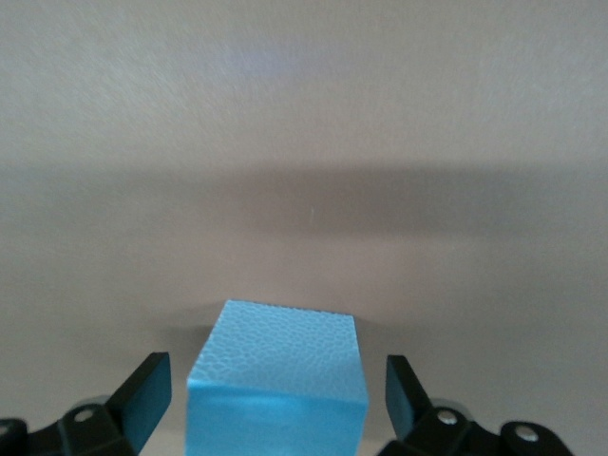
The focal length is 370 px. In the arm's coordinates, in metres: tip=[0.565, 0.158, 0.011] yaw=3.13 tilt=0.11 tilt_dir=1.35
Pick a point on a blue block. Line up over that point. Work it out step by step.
Blue block: pixel (275, 375)
Going straight down, the gripper lands at: (282, 363)
Error right in the image: about 0.001 m
Error up in the image: about 0.016 m, ignoring height (the point only appears below the landing spot because of the viewpoint)
Image right, in the arm's axes = (cos(yaw), sin(yaw)) = (cos(3.13), sin(3.13)) = (-1.000, 0.012)
Image up, in the arm's axes = (-sin(yaw), cos(yaw)) = (-0.012, -1.000)
Move = error right * image right + error up * image up = 0.001 * (-1.000, 0.012) + 0.016 * (-0.012, -1.000) = (-0.001, -0.016) m
Goal = tip + move = (0.565, 0.158) + (-0.001, -0.016) = (0.564, 0.142) m
Distance to move = sqrt((-0.001)^2 + (-0.016)^2) = 0.016 m
Lined up before the move (within 0.02 m)? 0.016 < 0.02, so yes
